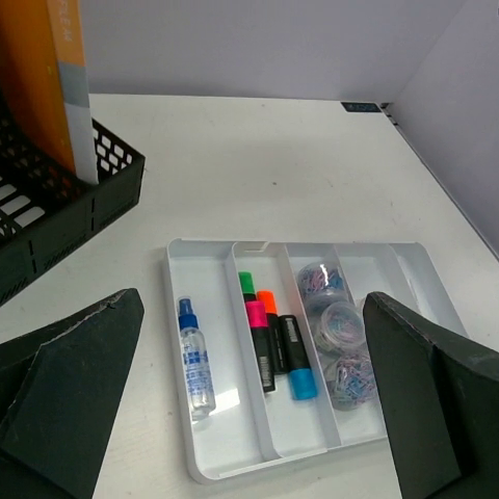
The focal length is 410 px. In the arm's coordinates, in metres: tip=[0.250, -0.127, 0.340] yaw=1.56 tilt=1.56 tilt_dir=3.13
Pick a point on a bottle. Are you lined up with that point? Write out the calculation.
Bottle: pixel (195, 358)
Where the gripper would land, going straight down: (141, 469)
Error right in the picture ≈ 0.034 m
Error up in the picture ≈ 0.105 m
Picture right, in the arm's axes = (cos(yaw), sin(yaw)) = (cos(1.56), sin(1.56)) = (0.011, 1.000)
Picture up, in the arm's axes = (-sin(yaw), cos(yaw)) = (-1.000, 0.011)
Move = error right * picture right + error up * picture up = 0.034 * (0.011, 1.000) + 0.105 * (-1.000, 0.011) = (-0.105, 0.035) m
Target = tip + move = (0.250, -0.127) + (-0.105, 0.035) = (0.145, -0.092) m
Length of the move = sqrt((-0.105)^2 + 0.035^2) = 0.111 m
Lined up (within 0.02 m)? 0.111 >= 0.02, so no
